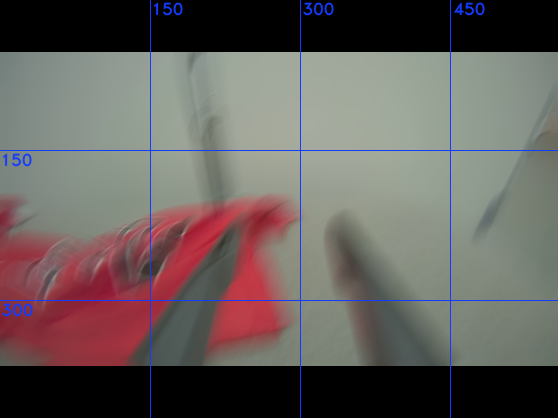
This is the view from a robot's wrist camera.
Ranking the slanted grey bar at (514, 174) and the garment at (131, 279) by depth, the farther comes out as the slanted grey bar.
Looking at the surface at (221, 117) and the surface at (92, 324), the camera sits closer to the surface at (92, 324).
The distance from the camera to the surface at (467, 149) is 0.644 m.
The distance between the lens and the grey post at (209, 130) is 0.626 m.
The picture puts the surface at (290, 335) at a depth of 0.194 m.
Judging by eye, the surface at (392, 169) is 0.677 m from the camera.
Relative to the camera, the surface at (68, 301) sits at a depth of 0.183 m.
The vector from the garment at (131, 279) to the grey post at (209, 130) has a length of 0.511 m.
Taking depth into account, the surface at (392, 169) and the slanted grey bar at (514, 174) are 0.434 m apart.
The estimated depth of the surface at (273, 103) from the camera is 0.582 m.
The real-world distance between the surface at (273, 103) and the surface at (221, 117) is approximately 0.149 m.
